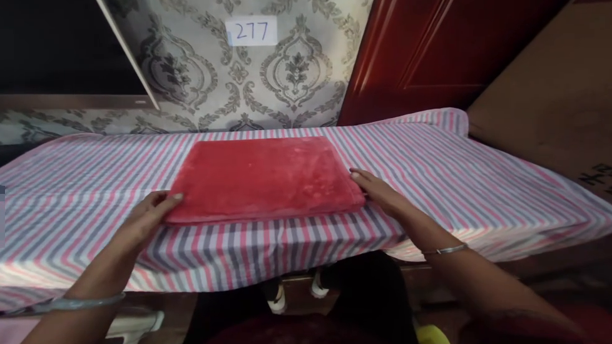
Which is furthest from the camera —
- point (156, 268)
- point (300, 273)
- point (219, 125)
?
point (300, 273)

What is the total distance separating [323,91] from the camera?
695mm

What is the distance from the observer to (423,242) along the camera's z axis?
0.329 metres

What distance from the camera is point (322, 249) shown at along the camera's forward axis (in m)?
0.407

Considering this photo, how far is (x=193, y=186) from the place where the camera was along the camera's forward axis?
359 millimetres

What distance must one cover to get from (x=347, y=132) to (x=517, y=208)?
49.3cm

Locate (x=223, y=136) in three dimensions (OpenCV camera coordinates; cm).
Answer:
(-87.1, -48.6, 202.0)

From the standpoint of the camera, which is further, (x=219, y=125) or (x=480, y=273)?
(x=219, y=125)

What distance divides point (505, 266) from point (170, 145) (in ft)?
5.779

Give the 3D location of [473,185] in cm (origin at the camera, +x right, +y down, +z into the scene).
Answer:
(41.4, 4.5, 57.0)

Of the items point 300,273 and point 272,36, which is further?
point 300,273

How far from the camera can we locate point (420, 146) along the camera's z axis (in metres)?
0.707

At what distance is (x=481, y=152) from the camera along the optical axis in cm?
70.7

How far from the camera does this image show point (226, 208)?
13.00 inches

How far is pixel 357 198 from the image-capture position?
1.223 feet

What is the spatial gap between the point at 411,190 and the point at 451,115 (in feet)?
1.848

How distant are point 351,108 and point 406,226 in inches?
22.24

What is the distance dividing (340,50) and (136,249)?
767 mm

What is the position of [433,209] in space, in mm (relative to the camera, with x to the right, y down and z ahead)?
(270, 107, 477)

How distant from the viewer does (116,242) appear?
9.54 inches

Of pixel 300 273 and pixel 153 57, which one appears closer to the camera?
pixel 153 57

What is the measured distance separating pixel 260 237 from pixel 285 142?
30.8 centimetres

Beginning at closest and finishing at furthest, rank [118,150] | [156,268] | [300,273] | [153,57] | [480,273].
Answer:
[480,273]
[156,268]
[153,57]
[118,150]
[300,273]
